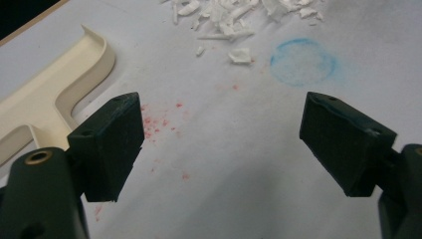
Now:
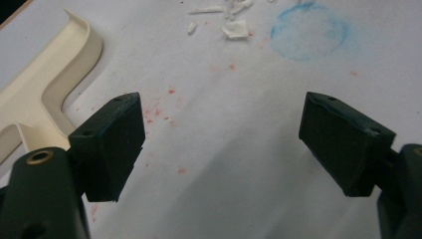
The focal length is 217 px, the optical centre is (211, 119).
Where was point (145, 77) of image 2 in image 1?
[155, 90]
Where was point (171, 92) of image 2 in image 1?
[179, 105]
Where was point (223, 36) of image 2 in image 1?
[228, 60]
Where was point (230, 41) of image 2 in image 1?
[234, 65]
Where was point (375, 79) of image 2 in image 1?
[358, 105]
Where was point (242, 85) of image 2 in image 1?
[244, 103]
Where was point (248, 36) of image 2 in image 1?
[250, 62]
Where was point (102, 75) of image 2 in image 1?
[113, 86]
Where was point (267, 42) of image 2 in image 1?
[267, 68]
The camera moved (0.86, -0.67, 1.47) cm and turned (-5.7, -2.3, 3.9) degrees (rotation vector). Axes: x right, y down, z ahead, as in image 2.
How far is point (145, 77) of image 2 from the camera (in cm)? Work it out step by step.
Match in image 1: (155, 90)
Lens distortion: small
Corrected for the turn = (155, 90) rotated by (5.7, 2.3, -3.9) degrees = (161, 72)
Shift in x = 161 − 145 = 16 px
Pixels from centre = 161 − 211 = -50 px
Depth = (focal length × move right − pixels from centre × move ahead) / shift = (217 × 0.86 − (-50) × 1.47) / 16 = (186.62 − (-73.5)) / 16 = 260.12 / 16 = 16.3 cm
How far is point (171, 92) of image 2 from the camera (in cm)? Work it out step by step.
Match in image 1: (179, 105)
Lens distortion: small
Corrected for the turn = (179, 105) rotated by (5.7, 2.3, -3.9) degrees = (186, 85)
Shift in x = 186 − 171 = 15 px
Pixels from centre = 186 − 211 = -25 px
Depth = (focal length × move right − pixels from centre × move ahead) / shift = (217 × 0.86 − (-25) × 1.47) / 15 = (186.62 − (-36.75)) / 15 = 223.37 / 15 = 14.9 cm
